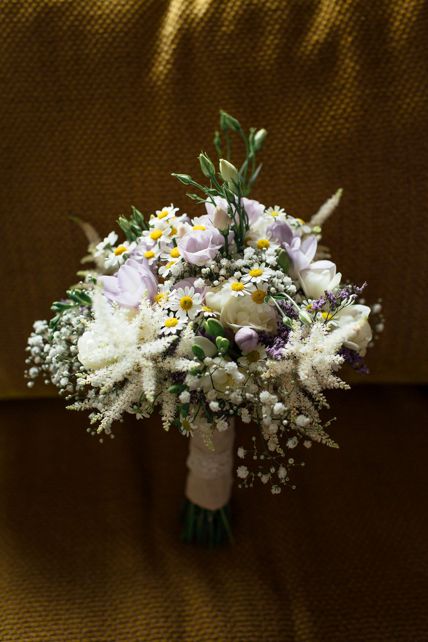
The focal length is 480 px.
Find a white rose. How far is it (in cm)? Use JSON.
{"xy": [246, 314], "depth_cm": 39.7}
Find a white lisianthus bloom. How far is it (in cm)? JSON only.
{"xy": [351, 317], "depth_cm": 41.8}
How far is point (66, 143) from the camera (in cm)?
64.9
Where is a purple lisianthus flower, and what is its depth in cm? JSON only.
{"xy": [245, 203], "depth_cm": 43.6}
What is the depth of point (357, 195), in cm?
65.0
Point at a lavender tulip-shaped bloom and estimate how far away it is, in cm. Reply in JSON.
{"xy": [130, 284], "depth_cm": 40.6}
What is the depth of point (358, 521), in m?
0.65
